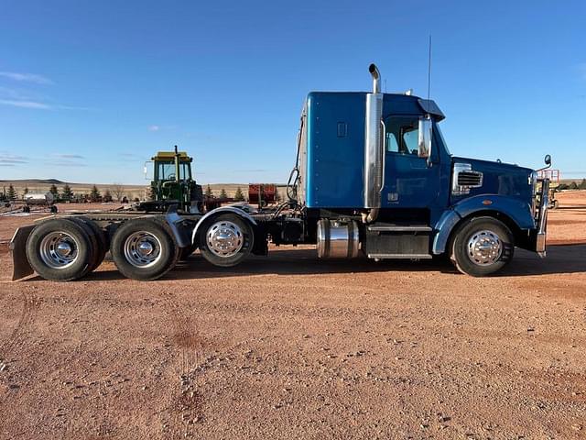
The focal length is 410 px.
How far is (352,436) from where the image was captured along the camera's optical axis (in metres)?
2.53

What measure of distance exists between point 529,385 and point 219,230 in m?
5.06

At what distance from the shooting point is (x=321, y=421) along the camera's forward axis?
8.82 ft

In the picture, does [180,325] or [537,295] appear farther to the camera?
[537,295]

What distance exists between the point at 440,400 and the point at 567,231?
13601mm

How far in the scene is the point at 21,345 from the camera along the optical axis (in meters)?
3.91

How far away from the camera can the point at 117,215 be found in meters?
7.13

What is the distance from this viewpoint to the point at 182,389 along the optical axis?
309cm

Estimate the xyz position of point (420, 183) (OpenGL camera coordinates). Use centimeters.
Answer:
(218, 62, -691)

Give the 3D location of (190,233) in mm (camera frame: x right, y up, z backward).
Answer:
(-1824, -237, -7250)

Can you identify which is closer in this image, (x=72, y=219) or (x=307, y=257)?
(x=72, y=219)

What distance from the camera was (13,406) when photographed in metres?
2.85

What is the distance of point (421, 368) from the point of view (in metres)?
3.46

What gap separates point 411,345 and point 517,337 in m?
1.17

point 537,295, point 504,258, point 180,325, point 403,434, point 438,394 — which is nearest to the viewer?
point 403,434

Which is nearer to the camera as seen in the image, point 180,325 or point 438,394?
point 438,394

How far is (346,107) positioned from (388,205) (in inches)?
70.7

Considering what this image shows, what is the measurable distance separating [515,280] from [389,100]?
3623 millimetres

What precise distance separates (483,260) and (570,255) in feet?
11.7

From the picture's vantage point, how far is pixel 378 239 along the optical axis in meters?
7.00

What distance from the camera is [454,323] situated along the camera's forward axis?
180 inches

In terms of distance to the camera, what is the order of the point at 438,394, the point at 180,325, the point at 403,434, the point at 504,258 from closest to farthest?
the point at 403,434 < the point at 438,394 < the point at 180,325 < the point at 504,258

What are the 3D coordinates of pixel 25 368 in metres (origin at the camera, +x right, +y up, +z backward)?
(-2.26, -1.25, -3.43)
